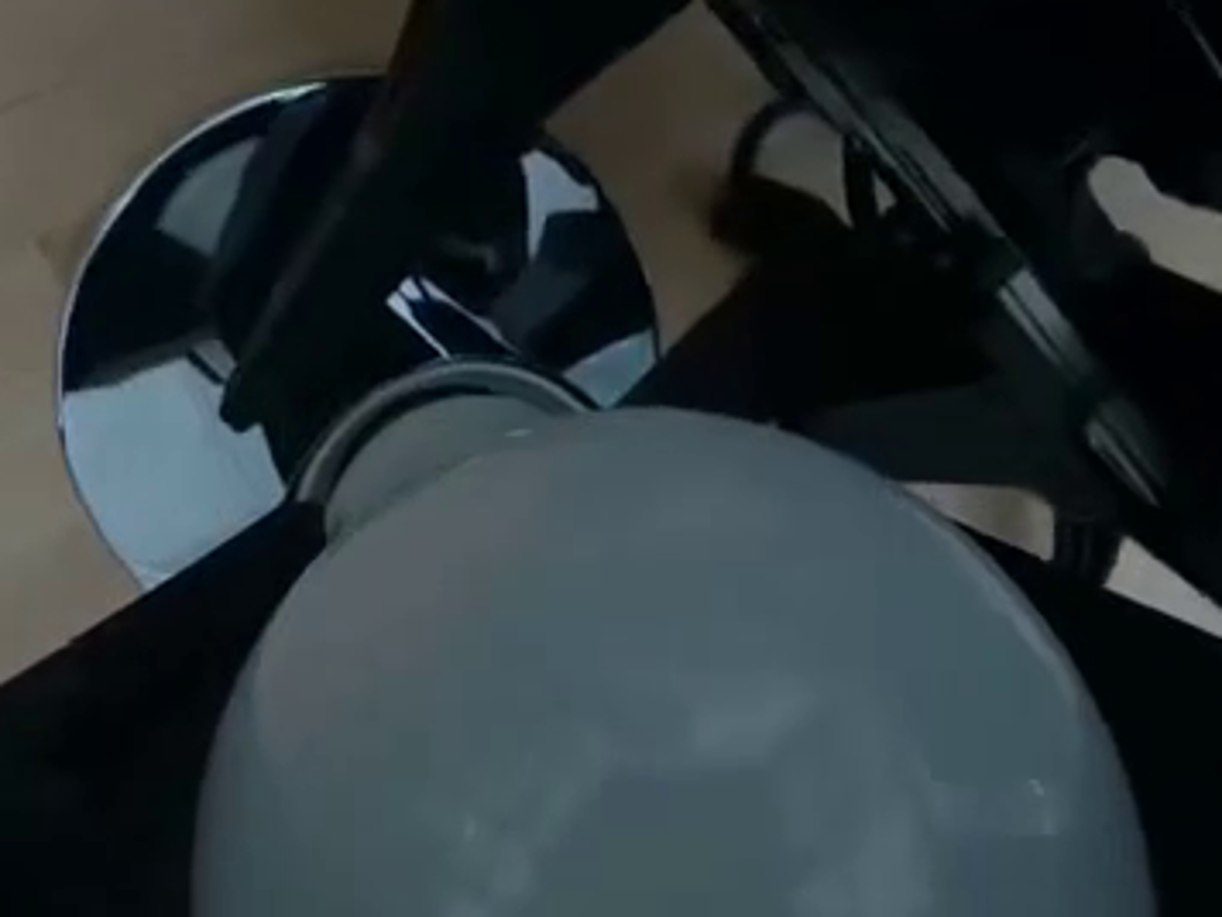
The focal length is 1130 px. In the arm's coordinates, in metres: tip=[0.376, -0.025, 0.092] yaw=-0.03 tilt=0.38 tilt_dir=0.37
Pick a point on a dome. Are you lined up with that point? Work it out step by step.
Dome: pixel (671, 698)
Spot straight below the gripper: (377, 356)
Gap right in the image: about -0.018 m, after correcting for the viewing angle (in raw pixels, the point is right of the landing spot)
Gap up in the image: about 0.011 m, after correcting for the viewing angle (in raw pixels, the point is below the landing spot)
Image right, in the arm's axes = (cos(yaw), sin(yaw)) = (cos(-0.03), sin(-0.03)) = (1.000, -0.030)
Image up, in the arm's axes = (-sin(yaw), cos(yaw)) = (0.030, 1.000)
Move = gap right * image right + gap up * image up = -0.018 * (1.000, -0.030) + 0.011 * (0.030, 1.000) = (-0.018, 0.012) m
Goal = tip + move = (0.376, -0.025) + (-0.018, 0.012) = (0.358, -0.013) m
Distance to move = sqrt((-0.018)^2 + 0.012^2) = 0.022 m
Lined up (within 0.02 m)? 0.022 >= 0.02, so no
